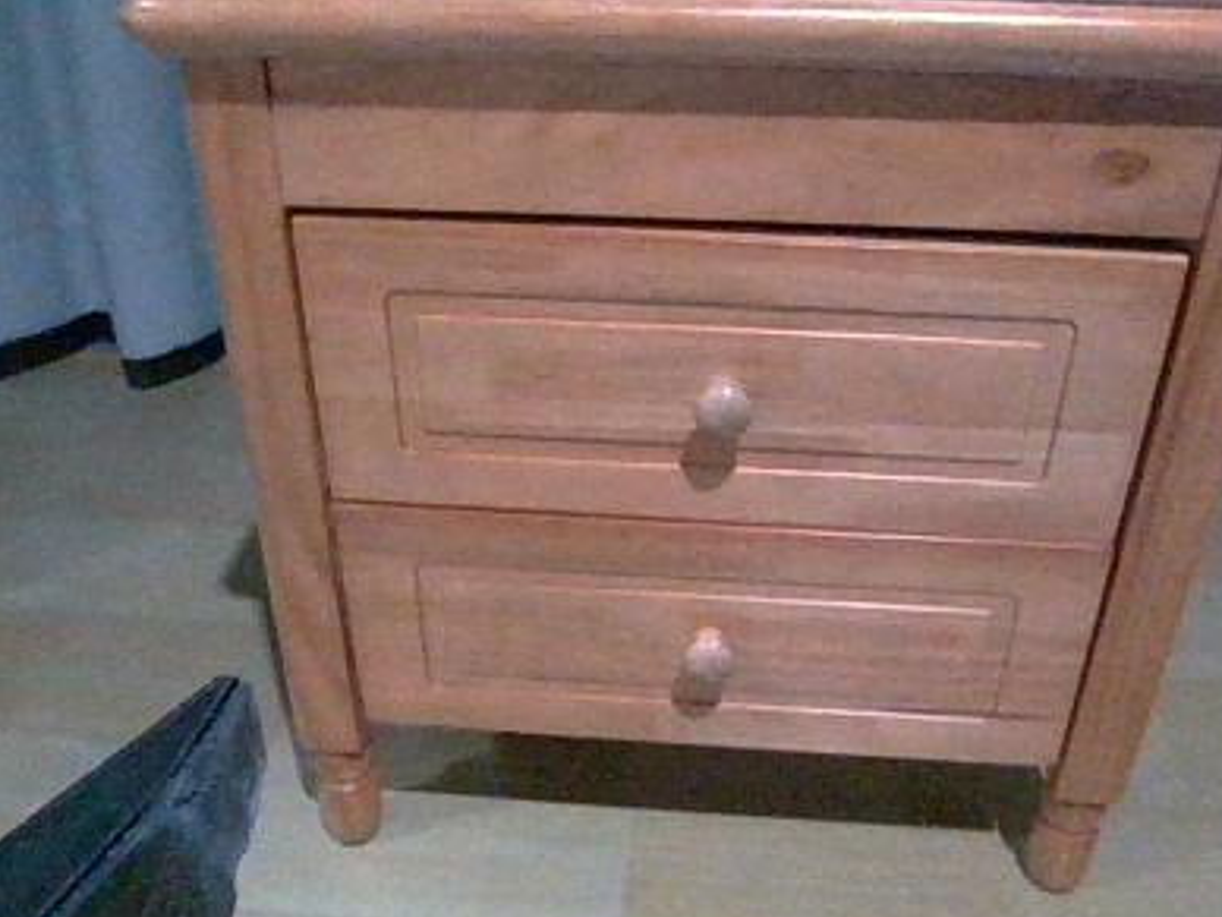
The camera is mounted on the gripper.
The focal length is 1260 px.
The true length of the drawer at 543,370, not its pixel size, is 0.337 meters.
From the lens, the round knob at 725,404 is about 0.508 meters away.
The depth of the drawer at 543,370 is 0.509 meters.
